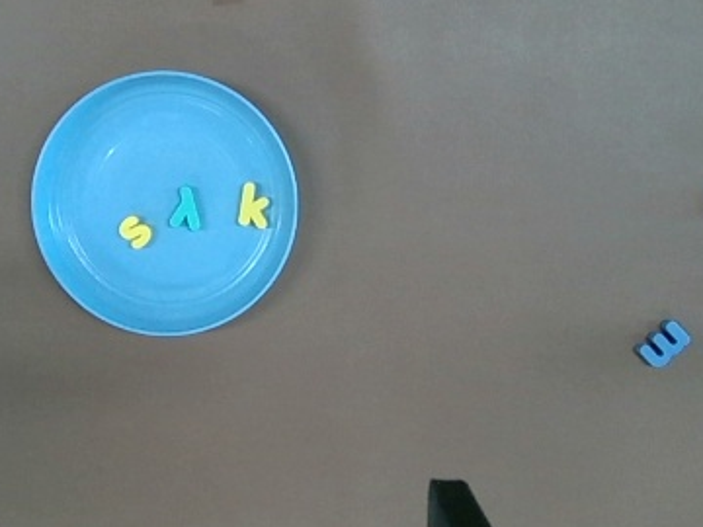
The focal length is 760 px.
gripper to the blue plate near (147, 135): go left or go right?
left
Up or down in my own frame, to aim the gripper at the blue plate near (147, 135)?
up
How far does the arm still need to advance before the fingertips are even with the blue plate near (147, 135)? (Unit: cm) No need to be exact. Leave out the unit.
42
